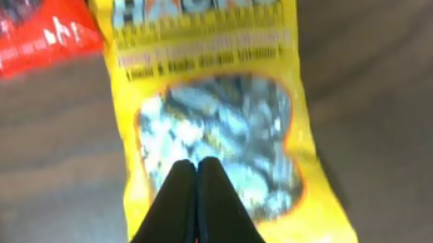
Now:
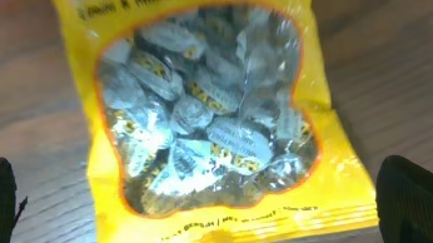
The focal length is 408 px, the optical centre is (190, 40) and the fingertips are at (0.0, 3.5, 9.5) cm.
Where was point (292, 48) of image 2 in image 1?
[284, 109]
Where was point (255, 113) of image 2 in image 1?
[256, 158]
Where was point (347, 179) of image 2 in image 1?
[327, 216]
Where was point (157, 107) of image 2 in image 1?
[181, 150]
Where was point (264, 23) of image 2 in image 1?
[264, 89]
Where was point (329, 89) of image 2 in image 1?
[314, 142]
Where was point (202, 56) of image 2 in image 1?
[216, 113]
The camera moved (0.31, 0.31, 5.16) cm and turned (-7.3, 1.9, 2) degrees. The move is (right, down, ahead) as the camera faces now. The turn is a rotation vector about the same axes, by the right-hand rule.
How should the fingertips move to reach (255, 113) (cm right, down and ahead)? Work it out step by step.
Same point in image 1: (256, 158)
Lens distortion: small
Without the rotation = (256, 158) rotated by (7.3, -1.9, -2) degrees = (244, 101)
Parallax in y = 101 - 113 = -12 px
Pixels from centre = 101 - 40 = 61 px
Depth = (focal length * move down - pixels from centre * move ahead) / parallax = (408 * 0.31 - 61 * 5.16) / (-12) = (126.48 - 314.76) / (-12) = -188.28 / (-12) = 15.7 cm
Right of the camera = (x - centre x) * depth / focal length = (255 - 190) * 15.7 / 408 = 2.5 cm
Down from the camera = (y - centre y) * depth / focal length = (113 - 40) * 15.7 / 408 = 2.8 cm
Offset = (right, down, depth) - fingertips = (2.5, 2.8, 15.7) - (0.0, 3.5, 9.5) = (2.5, -0.7, 6.2) cm
Between the fingers? no
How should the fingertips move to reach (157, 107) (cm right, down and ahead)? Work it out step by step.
Same point in image 1: (181, 150)
Lens distortion: small
Without the rotation = (181, 150) rotated by (7.3, -1.9, -2) degrees = (171, 96)
Parallax in x = 171 - 157 = 14 px
Pixels from centre = 171 - 190 = -19 px
Depth = (focal length * move right - pixels from centre * move ahead) / parallax = (408 * 0.31 - (-19) * 5.16) / 14 = (126.48 - (-98.04)) / 14 = 224.52 / 14 = 16.0 cm
Right of the camera = (x - centre x) * depth / focal length = (157 - 190) * 16.0 / 408 = -1.3 cm
Down from the camera = (y - centre y) * depth / focal length = (107 - 40) * 16.0 / 408 = 2.6 cm
Offset = (right, down, depth) - fingertips = (-1.3, 2.6, 16.0) - (0.0, 3.5, 9.5) = (-1.3, -0.9, 6.5) cm
Between the fingers? no
